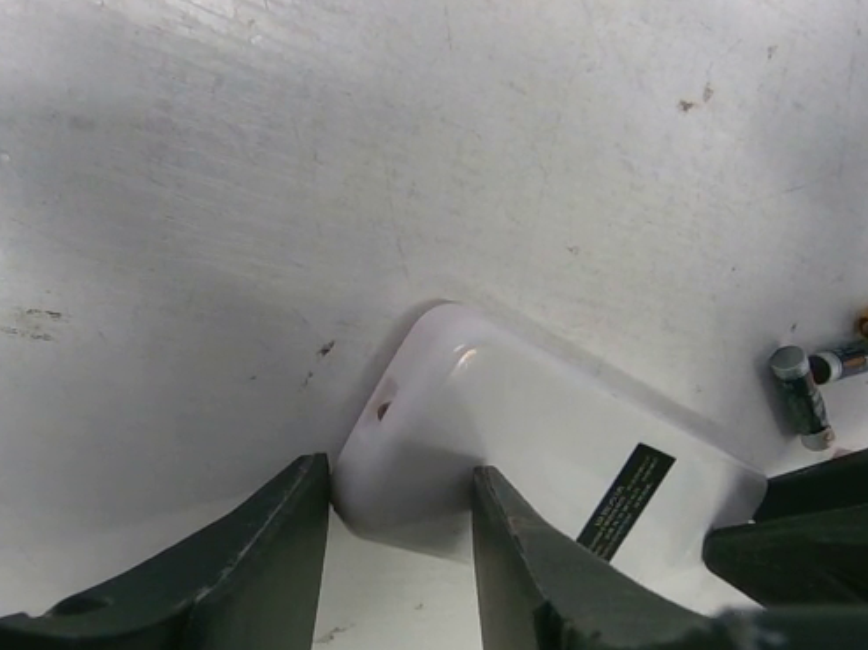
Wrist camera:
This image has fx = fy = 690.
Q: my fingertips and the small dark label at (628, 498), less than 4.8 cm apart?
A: No
